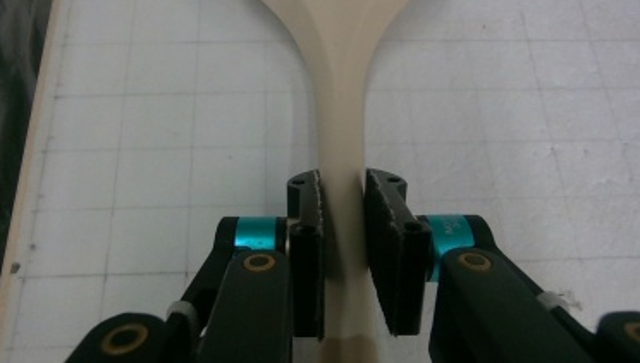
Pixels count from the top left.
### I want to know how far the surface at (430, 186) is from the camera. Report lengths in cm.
about 12.0 centimeters

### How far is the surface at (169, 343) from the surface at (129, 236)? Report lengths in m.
about 0.067 meters

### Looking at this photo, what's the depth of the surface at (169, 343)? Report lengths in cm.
about 5.3 centimeters

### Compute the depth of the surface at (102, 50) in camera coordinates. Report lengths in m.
about 0.127 meters

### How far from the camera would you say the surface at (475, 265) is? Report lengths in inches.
about 2.6 inches

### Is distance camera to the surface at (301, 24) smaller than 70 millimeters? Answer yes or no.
no

